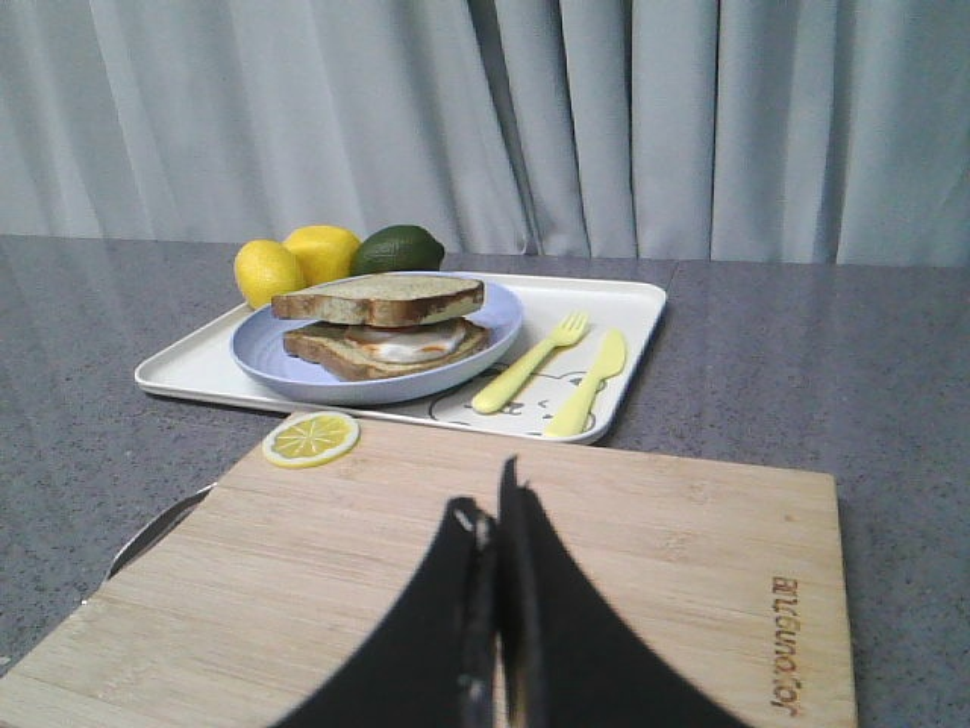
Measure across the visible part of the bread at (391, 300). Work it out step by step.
Real size ≈ 16.3 cm
Endpoints: (272, 300), (482, 300)
Size in pixels = 482 − 272 = 210 px
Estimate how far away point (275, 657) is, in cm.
30.9
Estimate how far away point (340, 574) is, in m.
0.350
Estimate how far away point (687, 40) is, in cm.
64.7
